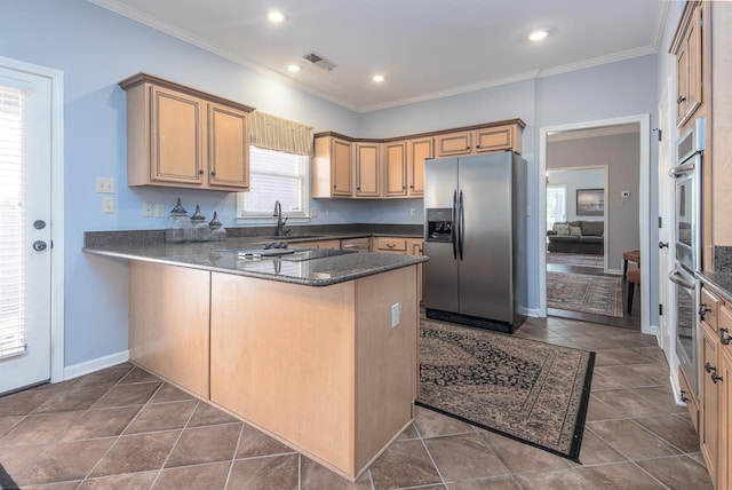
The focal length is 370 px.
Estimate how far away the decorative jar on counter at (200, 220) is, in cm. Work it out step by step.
Edges: (198, 204), (202, 241)
Actual size ≈ 31.8 cm
Size in the image = √((202 − 198)² + (241 − 204)²) = 37 px
Depth = focal length × actual size ÷ size in the image = 370 × 31.8 ÷ 37 = 318.0 cm
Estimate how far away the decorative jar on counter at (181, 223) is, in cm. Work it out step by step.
Edges: (179, 197), (178, 242)
Actual size ≈ 37.2 cm
Size in the image = √((179 − 178)² + (242 − 197)²) = 45 px
Depth = focal length × actual size ÷ size in the image = 370 × 37.2 ÷ 45 = 305.9 cm
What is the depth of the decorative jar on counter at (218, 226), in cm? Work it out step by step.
Edges: (215, 210), (219, 240)
Actual size ≈ 26.4 cm
Size in the image = √((219 − 215)² + (240 − 210)²) = 30 px
Depth = focal length × actual size ÷ size in the image = 370 × 26.4 ÷ 30 = 325.6 cm
